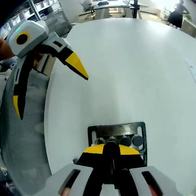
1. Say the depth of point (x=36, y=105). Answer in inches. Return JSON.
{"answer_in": 9.9}
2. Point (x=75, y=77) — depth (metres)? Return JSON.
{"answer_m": 0.262}
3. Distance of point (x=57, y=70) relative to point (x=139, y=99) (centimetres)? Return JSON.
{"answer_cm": 29.8}
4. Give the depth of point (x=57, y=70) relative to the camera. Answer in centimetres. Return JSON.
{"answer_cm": 29.4}
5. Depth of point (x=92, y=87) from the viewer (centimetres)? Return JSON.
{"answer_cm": 23.7}
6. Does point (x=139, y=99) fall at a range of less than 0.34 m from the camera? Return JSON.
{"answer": true}
